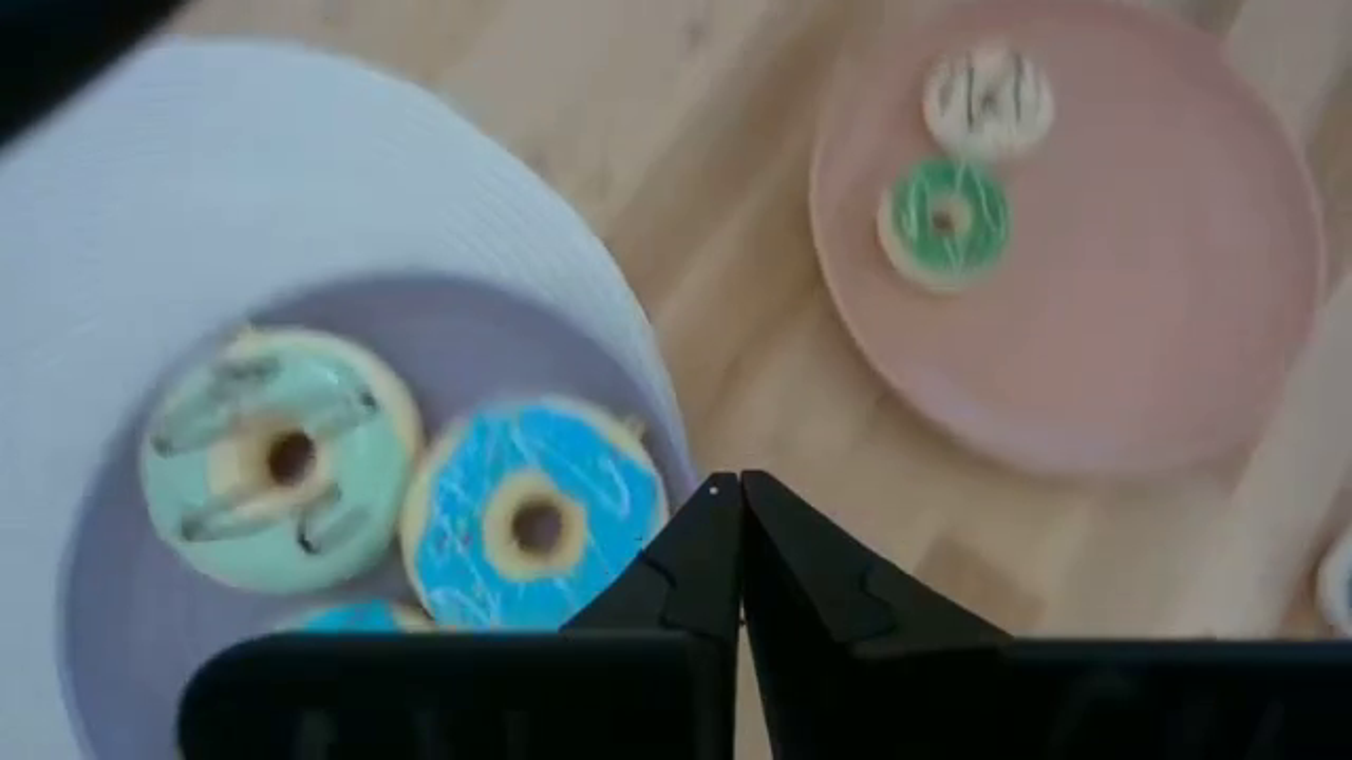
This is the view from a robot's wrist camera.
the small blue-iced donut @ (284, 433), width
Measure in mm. 78
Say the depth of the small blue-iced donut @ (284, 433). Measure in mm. 219
